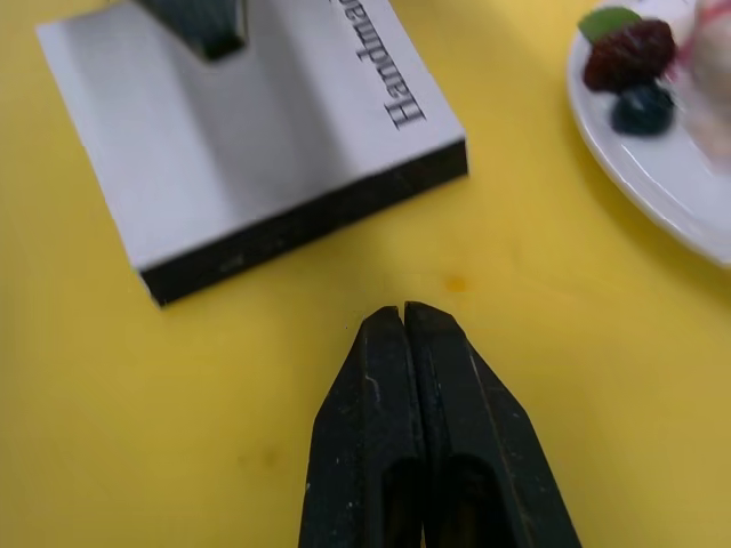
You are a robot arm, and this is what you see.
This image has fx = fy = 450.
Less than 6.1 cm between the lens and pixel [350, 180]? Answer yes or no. no
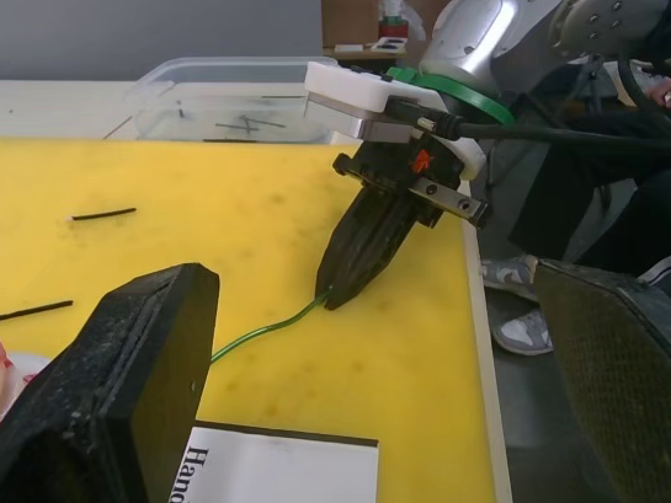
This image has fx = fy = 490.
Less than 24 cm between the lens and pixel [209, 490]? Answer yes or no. yes
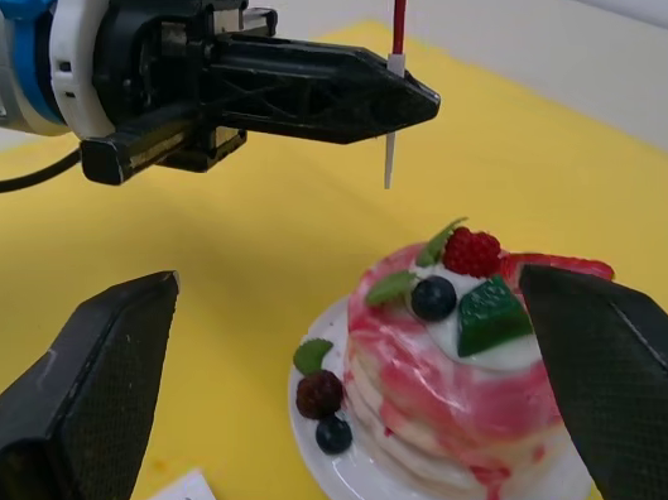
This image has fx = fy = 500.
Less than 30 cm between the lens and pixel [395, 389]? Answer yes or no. yes
